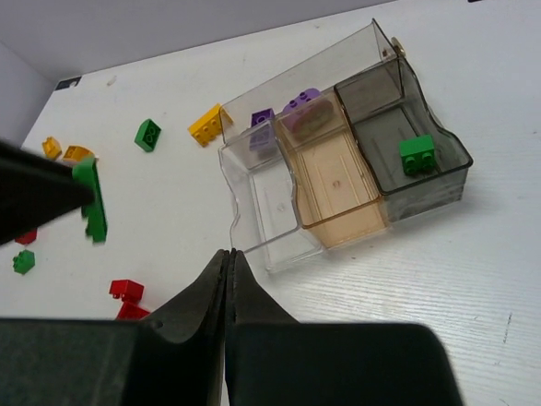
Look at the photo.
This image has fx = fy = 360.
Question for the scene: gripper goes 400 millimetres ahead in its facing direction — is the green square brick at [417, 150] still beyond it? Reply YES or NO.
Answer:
NO
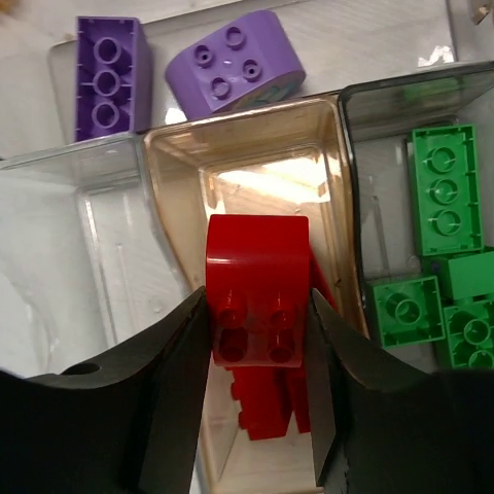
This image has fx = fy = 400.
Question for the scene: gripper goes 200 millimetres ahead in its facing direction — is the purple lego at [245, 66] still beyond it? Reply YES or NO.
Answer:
NO
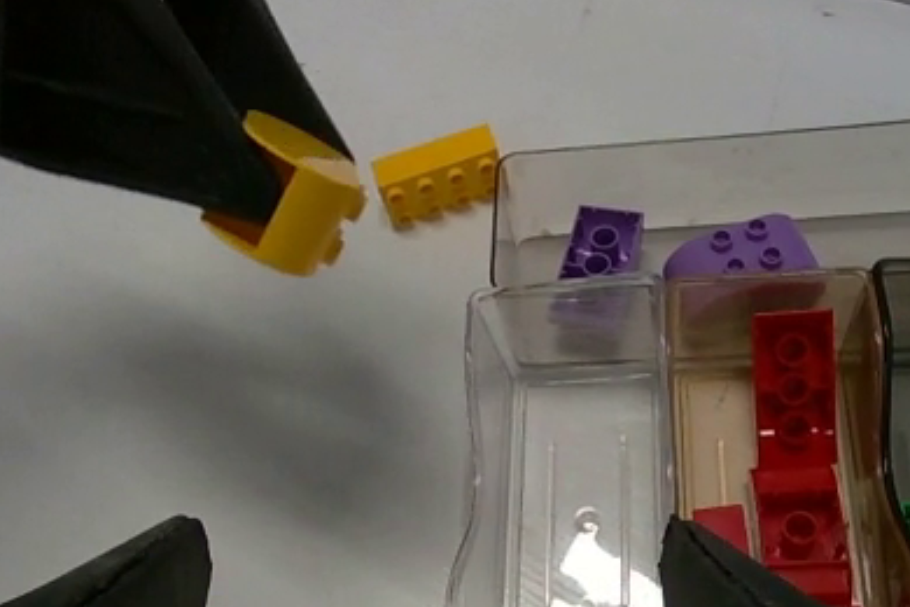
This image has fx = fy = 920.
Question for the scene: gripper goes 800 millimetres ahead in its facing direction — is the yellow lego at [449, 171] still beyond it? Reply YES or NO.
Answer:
NO
